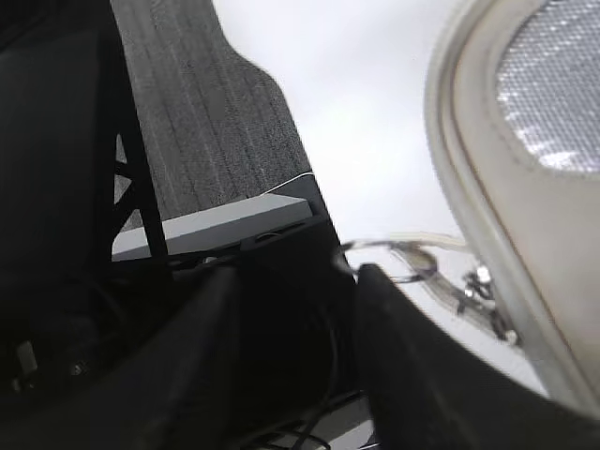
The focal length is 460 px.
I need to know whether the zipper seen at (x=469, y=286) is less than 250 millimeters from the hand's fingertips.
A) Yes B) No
A)

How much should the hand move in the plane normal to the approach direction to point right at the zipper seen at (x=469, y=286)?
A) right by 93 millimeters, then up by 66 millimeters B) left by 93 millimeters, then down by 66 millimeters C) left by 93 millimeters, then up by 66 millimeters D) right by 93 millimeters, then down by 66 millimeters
D)

